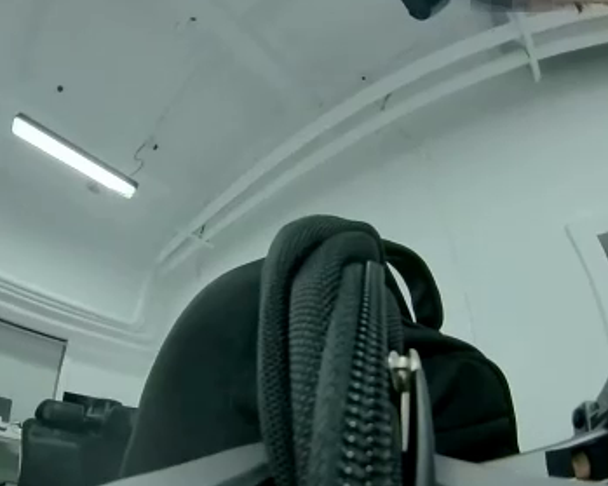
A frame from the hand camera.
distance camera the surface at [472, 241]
42.7 inches from the camera.

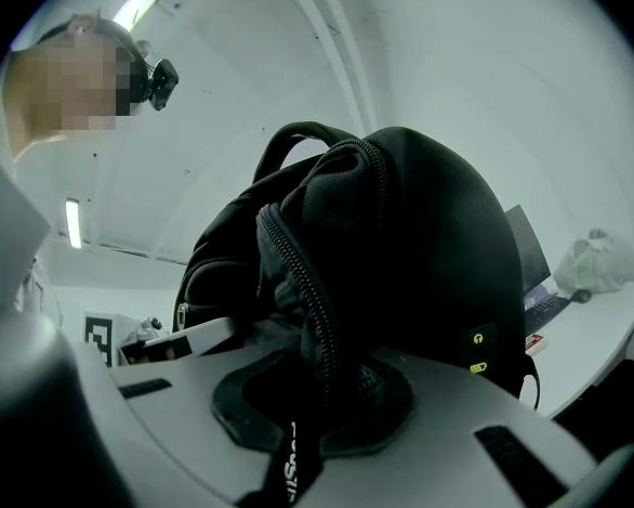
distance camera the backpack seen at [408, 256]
3.8 inches from the camera.

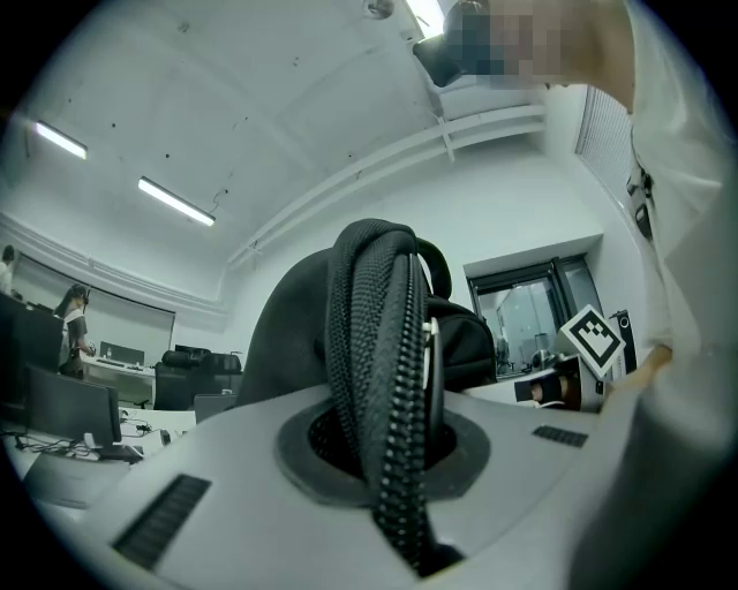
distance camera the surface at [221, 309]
101.0 inches from the camera.

